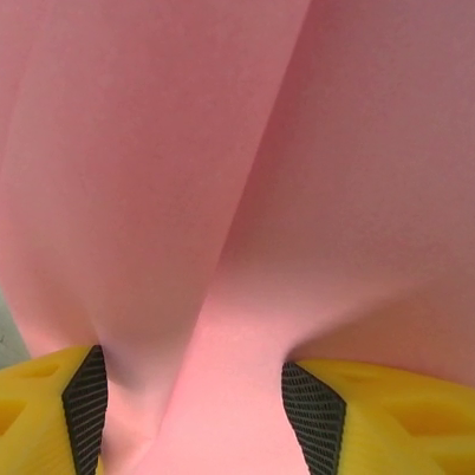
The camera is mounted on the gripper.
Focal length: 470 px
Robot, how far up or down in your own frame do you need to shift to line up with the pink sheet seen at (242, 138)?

5.4 cm up

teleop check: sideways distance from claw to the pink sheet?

0.4 cm right

